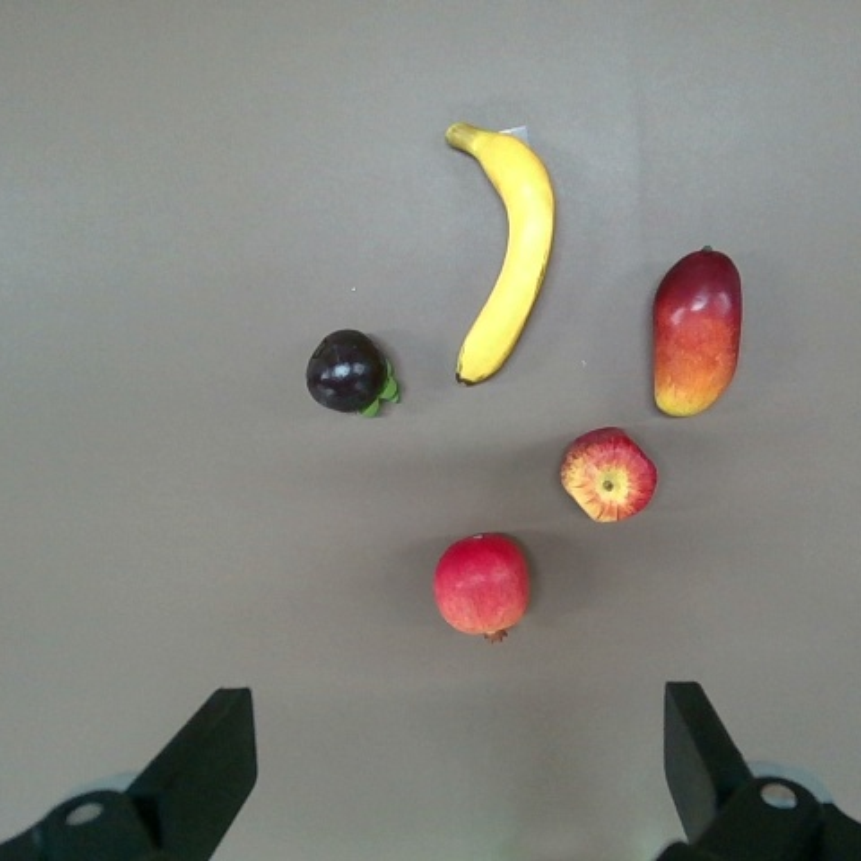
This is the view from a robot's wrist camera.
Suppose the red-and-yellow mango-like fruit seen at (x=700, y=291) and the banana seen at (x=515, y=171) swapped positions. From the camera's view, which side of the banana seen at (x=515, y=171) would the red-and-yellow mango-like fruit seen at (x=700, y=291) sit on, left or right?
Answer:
Left.
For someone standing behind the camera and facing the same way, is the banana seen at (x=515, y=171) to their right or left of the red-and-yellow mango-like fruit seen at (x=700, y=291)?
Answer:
Left.
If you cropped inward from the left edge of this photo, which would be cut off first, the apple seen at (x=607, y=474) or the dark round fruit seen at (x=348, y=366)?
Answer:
The dark round fruit.
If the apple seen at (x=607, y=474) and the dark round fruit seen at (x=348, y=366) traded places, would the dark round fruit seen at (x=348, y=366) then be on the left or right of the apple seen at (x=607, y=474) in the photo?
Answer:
Right.
